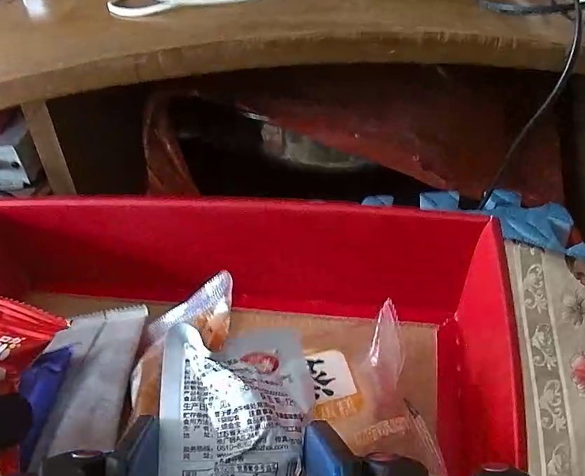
- Euclidean the open red box located at (225, 243)–the spot at pixel (460, 2): 7.3 inches.
- depth of the open red box located at (225, 243): 9.8 inches.
- nearer of the spot at pixel (466, 438) and the spot at pixel (121, 138): The spot at pixel (466, 438).
- farther from viewpoint the spot at pixel (279, 160) vs the spot at pixel (196, 8): The spot at pixel (279, 160).
- the spot at pixel (197, 40) depth value: 9.2 inches.
- depth at the spot at pixel (102, 285): 11.1 inches.
